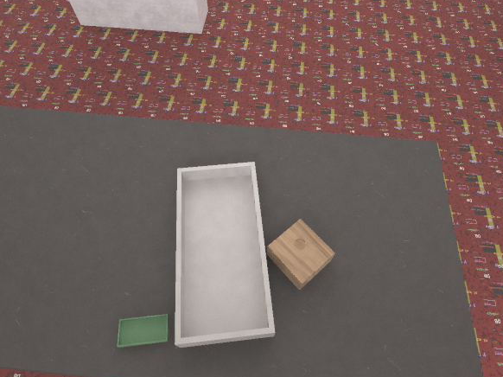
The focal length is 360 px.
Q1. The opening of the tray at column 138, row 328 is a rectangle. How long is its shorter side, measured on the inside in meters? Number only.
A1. 0.037

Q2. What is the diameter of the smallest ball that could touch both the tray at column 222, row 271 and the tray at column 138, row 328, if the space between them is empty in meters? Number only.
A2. 0.019

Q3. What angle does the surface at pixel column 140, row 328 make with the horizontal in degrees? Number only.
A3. 0

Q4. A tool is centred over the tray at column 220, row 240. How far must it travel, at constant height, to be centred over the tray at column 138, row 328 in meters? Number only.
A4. 0.185

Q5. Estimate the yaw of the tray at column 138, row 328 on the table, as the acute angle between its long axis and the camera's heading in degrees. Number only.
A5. 86

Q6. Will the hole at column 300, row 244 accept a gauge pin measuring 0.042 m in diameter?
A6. No

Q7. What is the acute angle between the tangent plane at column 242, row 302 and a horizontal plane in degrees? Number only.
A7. 0

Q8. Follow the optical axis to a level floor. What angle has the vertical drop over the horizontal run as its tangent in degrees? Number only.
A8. 61

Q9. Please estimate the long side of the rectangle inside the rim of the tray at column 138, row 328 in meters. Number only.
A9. 0.075

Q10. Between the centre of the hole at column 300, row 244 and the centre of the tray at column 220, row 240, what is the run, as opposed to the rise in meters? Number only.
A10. 0.140

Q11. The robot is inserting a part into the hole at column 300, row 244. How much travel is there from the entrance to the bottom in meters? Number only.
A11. 0.005

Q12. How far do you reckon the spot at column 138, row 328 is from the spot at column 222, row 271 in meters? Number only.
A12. 0.164

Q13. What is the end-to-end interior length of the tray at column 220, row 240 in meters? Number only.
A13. 0.301

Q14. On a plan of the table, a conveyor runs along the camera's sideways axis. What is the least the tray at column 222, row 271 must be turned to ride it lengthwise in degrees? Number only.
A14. 85

